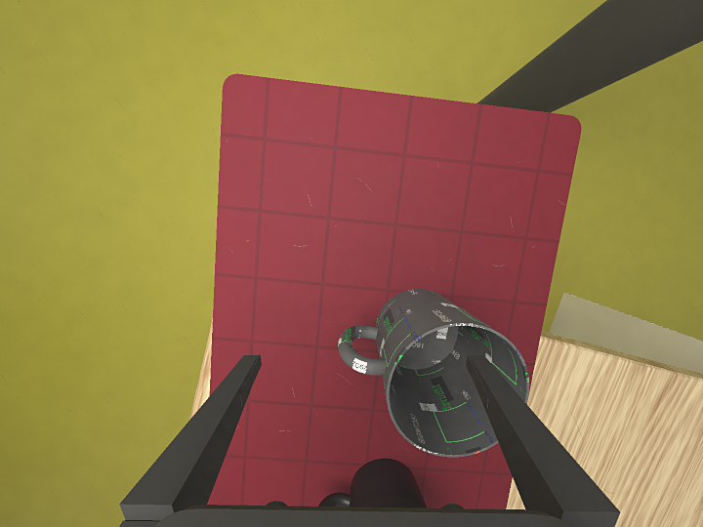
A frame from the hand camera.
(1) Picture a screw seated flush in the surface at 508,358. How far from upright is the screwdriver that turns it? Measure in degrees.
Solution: 88
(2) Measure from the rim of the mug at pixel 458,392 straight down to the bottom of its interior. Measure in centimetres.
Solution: 9.9
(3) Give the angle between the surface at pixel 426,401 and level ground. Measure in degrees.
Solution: 87
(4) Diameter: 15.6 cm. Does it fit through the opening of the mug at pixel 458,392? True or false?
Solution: False.
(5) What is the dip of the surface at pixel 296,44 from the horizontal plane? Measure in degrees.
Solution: 0
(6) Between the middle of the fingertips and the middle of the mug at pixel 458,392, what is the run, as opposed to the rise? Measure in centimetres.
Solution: 7.3
